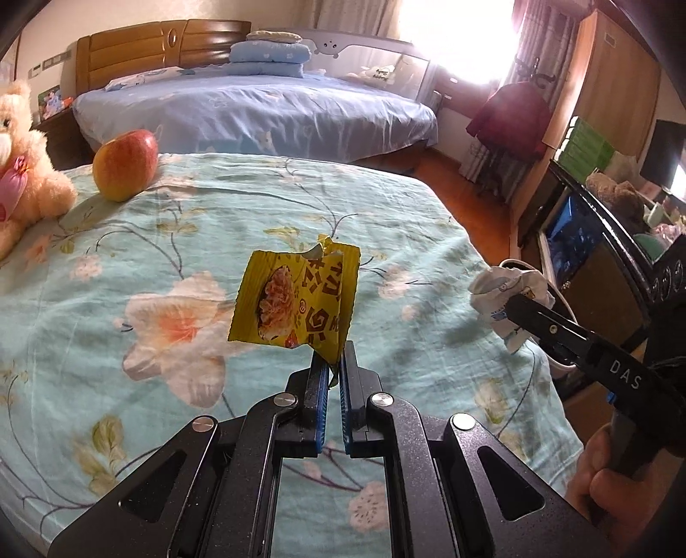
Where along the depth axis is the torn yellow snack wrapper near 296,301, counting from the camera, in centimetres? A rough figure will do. approx. 10 cm
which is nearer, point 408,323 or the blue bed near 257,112 point 408,323
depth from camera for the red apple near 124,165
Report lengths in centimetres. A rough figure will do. approx. 20 cm
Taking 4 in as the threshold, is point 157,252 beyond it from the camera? yes
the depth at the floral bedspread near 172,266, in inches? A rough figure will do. approx. 8 in
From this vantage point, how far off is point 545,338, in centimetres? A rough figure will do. approx. 11 cm
